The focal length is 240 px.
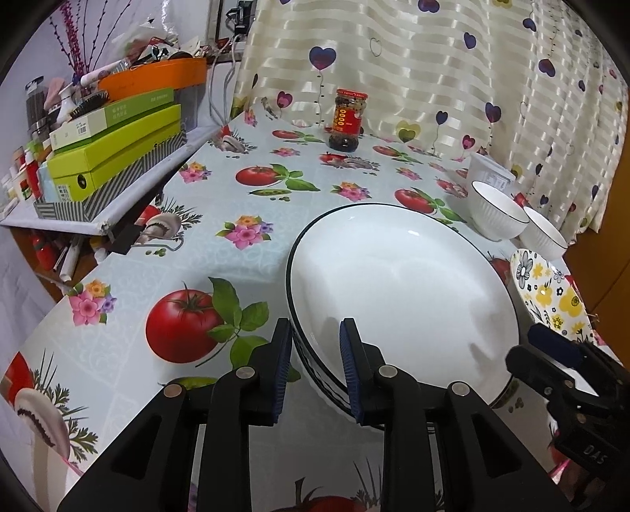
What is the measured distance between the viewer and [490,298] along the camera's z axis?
162 mm

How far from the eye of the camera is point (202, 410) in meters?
0.062

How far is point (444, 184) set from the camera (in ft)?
1.445

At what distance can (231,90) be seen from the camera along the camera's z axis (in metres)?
0.514

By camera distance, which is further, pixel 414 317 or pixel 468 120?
pixel 468 120

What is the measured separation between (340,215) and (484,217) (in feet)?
0.837

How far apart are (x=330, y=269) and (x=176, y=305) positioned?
5.11 inches

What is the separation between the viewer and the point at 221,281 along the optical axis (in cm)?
20.0

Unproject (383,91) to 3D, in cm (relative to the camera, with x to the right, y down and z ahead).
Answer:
(18.1, -44.4, 48.7)

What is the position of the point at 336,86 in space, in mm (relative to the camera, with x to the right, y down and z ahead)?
(59, -446, 487)

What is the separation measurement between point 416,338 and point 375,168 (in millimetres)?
357

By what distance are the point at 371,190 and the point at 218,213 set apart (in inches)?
8.83

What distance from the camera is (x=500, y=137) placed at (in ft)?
1.621

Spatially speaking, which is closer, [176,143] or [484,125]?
[176,143]

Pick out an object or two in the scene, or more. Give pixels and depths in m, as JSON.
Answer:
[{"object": "red-labelled sauce jar", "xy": [349, 120], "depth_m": 0.425}, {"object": "tomato-print tablecloth", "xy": [236, 268], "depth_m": 0.212}]

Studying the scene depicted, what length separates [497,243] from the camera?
309 millimetres

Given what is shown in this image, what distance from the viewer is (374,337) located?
15.3 cm

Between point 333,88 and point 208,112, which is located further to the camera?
point 208,112
